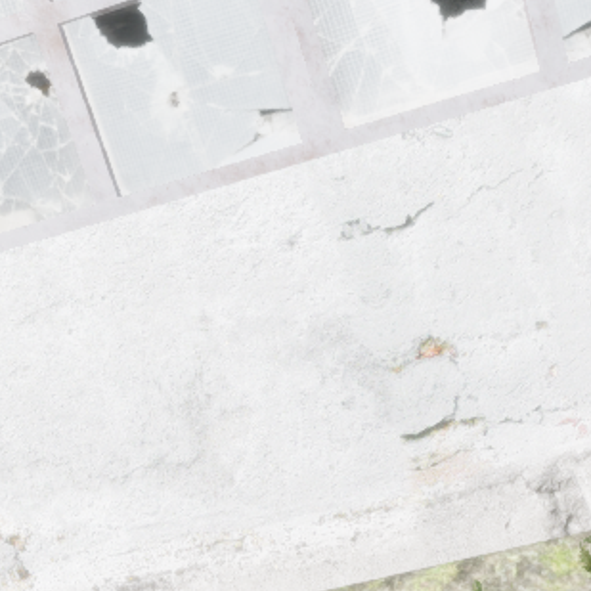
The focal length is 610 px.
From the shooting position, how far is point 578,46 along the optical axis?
47.6ft

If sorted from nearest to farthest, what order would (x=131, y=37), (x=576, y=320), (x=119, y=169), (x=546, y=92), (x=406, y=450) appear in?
(x=546, y=92) → (x=576, y=320) → (x=406, y=450) → (x=119, y=169) → (x=131, y=37)

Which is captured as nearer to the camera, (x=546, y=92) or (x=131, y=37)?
(x=546, y=92)

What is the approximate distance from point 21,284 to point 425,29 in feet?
62.5

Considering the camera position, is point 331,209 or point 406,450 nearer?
point 331,209

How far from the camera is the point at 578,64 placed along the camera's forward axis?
318 cm

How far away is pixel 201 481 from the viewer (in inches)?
165

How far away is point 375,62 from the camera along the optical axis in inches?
788

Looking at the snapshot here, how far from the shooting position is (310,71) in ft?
11.0

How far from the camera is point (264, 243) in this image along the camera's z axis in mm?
3651

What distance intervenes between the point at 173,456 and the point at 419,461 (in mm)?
1555

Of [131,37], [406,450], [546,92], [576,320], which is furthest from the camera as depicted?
[131,37]

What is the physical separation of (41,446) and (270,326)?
1.71 meters

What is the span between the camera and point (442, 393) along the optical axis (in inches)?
151

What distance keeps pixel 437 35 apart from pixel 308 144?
731 inches

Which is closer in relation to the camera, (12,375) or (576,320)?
(576,320)

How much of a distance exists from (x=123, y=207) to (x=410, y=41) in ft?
61.1

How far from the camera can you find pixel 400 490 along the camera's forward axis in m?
4.06

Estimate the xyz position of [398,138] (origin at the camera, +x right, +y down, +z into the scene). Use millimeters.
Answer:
(594, -912, 3378)

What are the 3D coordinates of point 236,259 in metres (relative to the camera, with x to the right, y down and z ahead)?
(-0.35, -0.25, 3.70)

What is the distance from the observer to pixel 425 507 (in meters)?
4.08

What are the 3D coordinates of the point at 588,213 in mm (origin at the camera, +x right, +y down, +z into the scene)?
(1682, -487, 3401)

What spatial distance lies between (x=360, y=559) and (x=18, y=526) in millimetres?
2250
